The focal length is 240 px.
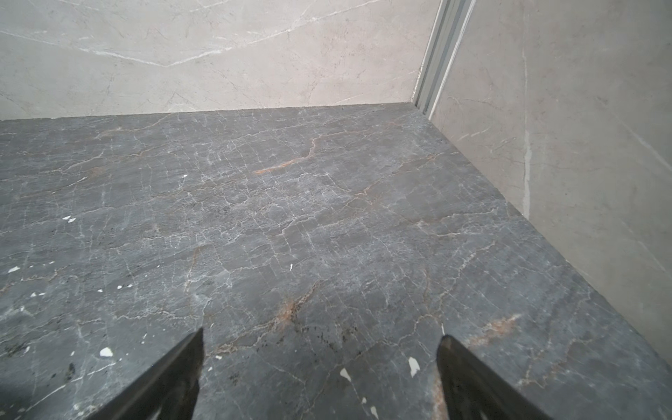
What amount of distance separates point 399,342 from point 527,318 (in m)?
0.106

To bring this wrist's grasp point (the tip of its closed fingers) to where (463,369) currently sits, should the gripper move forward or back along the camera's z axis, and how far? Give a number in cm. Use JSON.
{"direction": "back", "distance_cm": 1.8}

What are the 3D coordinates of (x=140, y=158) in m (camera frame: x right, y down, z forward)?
(-0.228, -0.062, 0.297)

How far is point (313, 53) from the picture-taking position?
385 mm

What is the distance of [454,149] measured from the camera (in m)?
0.340

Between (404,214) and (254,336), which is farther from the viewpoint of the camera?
(404,214)

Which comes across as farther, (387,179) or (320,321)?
(387,179)

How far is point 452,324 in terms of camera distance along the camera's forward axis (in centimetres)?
17.8

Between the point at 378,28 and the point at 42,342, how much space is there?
0.508 m

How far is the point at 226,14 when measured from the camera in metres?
0.334

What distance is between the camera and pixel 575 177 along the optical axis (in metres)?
0.257

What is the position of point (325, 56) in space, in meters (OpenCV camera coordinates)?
(0.007, -0.241, 0.391)

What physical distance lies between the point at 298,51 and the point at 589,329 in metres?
0.452

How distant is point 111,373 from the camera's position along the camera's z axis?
0.150 meters

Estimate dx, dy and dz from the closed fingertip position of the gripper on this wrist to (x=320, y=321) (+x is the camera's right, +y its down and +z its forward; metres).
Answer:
(0.000, 0.027, 0.082)

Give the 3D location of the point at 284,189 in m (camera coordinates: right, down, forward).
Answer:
(-0.042, -0.022, 0.270)

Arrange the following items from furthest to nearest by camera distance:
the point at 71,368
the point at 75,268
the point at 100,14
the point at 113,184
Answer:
the point at 100,14
the point at 113,184
the point at 75,268
the point at 71,368

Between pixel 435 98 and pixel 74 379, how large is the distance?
0.563 meters

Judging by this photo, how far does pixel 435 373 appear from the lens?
157mm

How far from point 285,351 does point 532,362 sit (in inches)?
6.77

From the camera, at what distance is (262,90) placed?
40.5cm

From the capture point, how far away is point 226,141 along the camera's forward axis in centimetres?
33.1

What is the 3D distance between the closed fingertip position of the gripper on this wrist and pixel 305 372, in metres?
0.078

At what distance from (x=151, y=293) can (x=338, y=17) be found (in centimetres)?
41.4

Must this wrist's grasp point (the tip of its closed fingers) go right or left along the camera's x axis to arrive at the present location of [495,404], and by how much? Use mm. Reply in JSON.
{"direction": "right", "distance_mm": 48}

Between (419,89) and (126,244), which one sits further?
(419,89)

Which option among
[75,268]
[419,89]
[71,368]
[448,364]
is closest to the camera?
[448,364]
